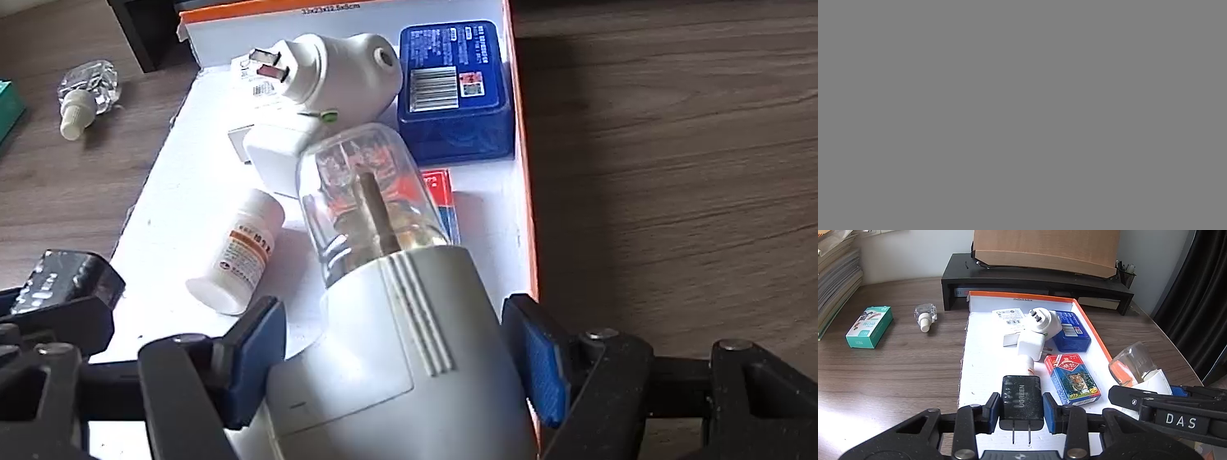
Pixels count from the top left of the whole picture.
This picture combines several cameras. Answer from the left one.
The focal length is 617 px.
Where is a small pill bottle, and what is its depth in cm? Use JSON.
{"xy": [238, 252], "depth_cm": 27.5}
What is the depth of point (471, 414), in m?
0.10
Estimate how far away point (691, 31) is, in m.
0.38
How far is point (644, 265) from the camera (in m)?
0.27
